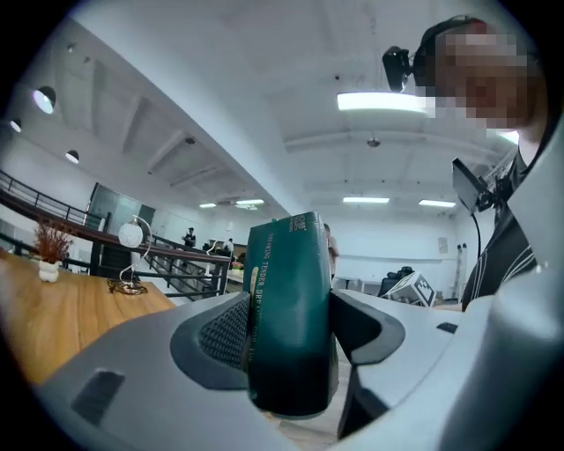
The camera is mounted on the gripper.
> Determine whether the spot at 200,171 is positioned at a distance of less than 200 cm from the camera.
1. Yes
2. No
2.
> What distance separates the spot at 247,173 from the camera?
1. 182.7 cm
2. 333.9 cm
1.
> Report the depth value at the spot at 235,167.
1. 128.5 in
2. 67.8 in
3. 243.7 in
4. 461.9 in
2.
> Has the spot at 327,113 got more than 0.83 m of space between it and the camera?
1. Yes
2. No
1.
